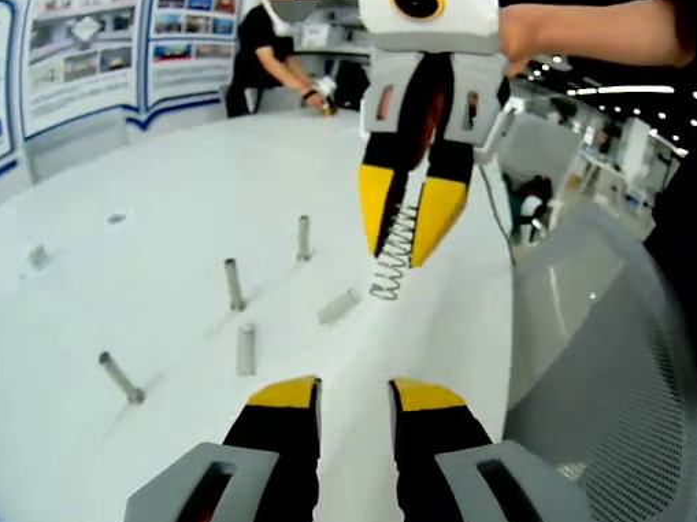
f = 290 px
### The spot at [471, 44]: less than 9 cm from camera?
No.

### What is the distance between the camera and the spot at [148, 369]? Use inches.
Roughly 7.8 in.

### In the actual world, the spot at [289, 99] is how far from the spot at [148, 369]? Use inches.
roughly 66.2 in

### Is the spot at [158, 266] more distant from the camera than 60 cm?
No.

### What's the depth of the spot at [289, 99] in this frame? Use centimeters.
It's 150.2 cm away.

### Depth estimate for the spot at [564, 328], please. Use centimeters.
Looks like 25.4 cm.

